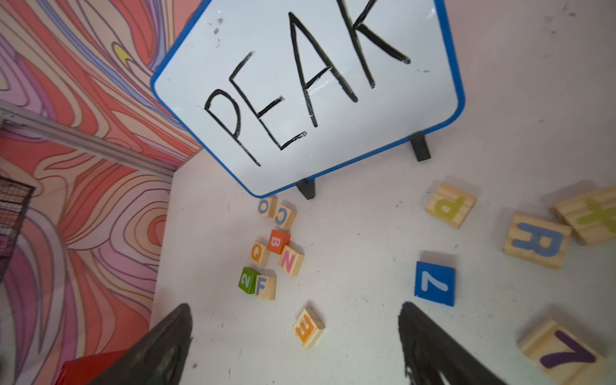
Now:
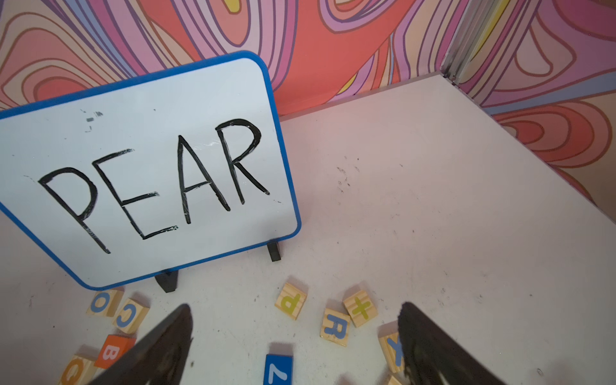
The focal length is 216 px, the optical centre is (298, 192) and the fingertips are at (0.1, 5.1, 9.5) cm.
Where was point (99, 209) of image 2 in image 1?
[244, 125]
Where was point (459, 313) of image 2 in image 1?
out of view
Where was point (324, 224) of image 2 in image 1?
[508, 99]
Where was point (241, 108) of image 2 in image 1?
out of view
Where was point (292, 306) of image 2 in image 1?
[452, 211]
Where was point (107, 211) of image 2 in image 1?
[250, 126]
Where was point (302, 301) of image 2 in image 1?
[468, 205]
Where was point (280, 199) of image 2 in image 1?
[428, 66]
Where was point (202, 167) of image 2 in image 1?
[319, 48]
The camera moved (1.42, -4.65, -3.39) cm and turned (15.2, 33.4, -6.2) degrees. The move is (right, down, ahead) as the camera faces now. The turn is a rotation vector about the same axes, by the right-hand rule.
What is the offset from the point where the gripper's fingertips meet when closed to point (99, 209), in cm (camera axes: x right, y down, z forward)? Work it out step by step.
Match in image 1: (244, 125)
Lens distortion: small, but non-square pixels can throw off triangulation
Depth ≈ 24.1 cm
Right of the camera ≈ -22.3 cm
Down from the camera ≈ 1.7 cm
Offset = (right, down, depth) − fingertips = (-22.3, 1.7, 24.1) − (0.1, 5.1, 9.5) = (-22.4, -3.4, 14.6) cm
If I closed now, would that point be between the fingertips? no
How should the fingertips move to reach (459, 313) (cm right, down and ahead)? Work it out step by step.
Match in image 1: out of view, so can't triangulate
Depth ≈ 25.6 cm
Right of the camera ≈ 19.2 cm
Down from the camera ≈ 13.4 cm
Offset = (right, down, depth) − fingertips = (19.2, 13.4, 25.6) − (0.1, 5.1, 9.5) = (19.1, 8.3, 16.1) cm
If I closed now, would that point be between the fingertips? no
